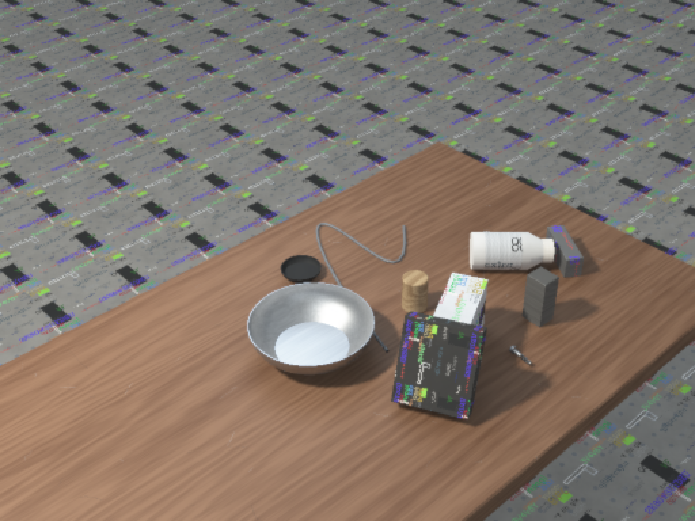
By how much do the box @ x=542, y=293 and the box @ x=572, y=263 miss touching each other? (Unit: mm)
73 millimetres
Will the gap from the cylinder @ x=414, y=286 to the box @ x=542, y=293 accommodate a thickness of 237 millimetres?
No
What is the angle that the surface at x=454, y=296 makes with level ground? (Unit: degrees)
0 degrees
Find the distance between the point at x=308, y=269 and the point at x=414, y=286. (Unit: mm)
162 millimetres
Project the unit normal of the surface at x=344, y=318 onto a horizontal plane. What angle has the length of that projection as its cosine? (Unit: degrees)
51 degrees
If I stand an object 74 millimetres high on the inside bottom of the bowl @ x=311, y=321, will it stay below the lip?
No
